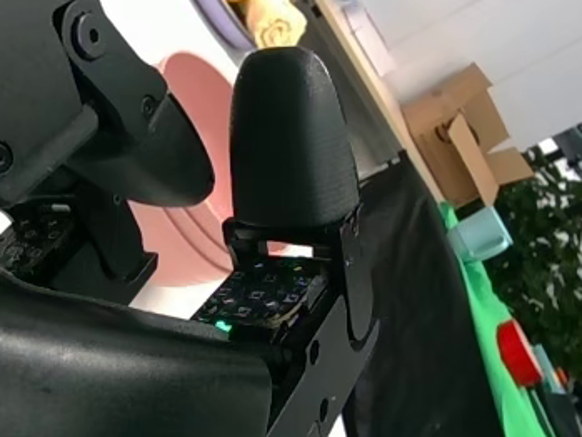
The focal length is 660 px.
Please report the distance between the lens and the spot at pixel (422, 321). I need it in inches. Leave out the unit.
39.7

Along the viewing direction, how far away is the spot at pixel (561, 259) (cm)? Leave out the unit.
356.7

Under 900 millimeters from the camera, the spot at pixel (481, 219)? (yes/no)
No.

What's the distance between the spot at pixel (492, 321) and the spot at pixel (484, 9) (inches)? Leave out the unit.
56.3

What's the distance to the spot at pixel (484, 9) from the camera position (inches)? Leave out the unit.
84.0

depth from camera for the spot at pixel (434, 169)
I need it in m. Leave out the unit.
2.142

